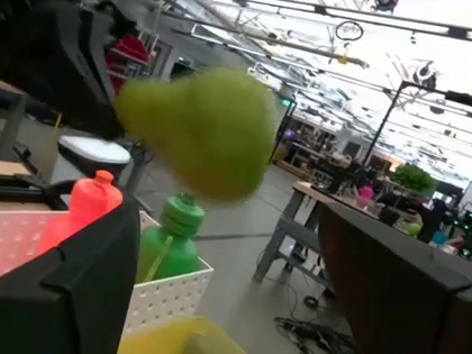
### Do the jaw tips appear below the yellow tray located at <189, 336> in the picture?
No.

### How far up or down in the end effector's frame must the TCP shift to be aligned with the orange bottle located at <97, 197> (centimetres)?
The gripper's vertical error to the orange bottle located at <97, 197>, expressed in its own frame, is 10.1 cm down.

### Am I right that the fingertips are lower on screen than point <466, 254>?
No.

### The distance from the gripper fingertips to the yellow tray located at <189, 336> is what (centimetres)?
The gap is 37.5 cm.

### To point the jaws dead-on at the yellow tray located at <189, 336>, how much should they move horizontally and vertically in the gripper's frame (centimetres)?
To line the gripper up with the yellow tray located at <189, 336> in its own frame, it should move 1.5 cm to the left and 29.7 cm down.

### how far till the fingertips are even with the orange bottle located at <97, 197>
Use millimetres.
205 mm.

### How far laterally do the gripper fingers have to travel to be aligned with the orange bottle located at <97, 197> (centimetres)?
For the orange bottle located at <97, 197>: 9.9 cm to the left.

